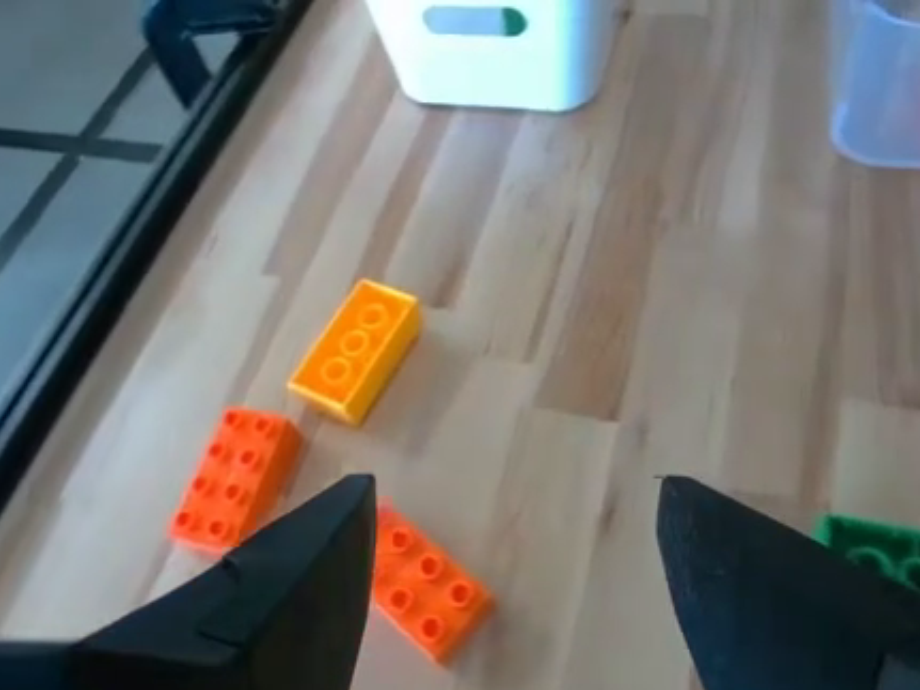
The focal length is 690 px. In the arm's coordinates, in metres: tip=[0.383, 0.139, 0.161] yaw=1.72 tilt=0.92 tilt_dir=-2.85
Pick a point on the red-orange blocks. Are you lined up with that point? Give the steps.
Red-orange blocks: at (425, 586)
Where the gripper would land, going straight down: (582, 686)
Offset right in the picture ≈ -0.054 m
Offset up in the picture ≈ 0.034 m
Picture right, in the arm's axes = (cos(yaw), sin(yaw)) = (cos(1.72), sin(1.72)) = (-0.149, 0.989)
Picture up, in the arm's axes = (-sin(yaw), cos(yaw)) = (-0.989, -0.149)
Move = offset right * picture right + offset up * picture up = -0.054 * (-0.149, 0.989) + 0.034 * (-0.989, -0.149) = (-0.026, -0.058) m
Goal = tip + move = (0.383, 0.139) + (-0.026, -0.058) = (0.357, 0.081) m
Length of the move = sqrt((-0.026)^2 + (-0.058)^2) = 0.064 m
Lined up (within 0.02 m)? 0.064 >= 0.02, so no
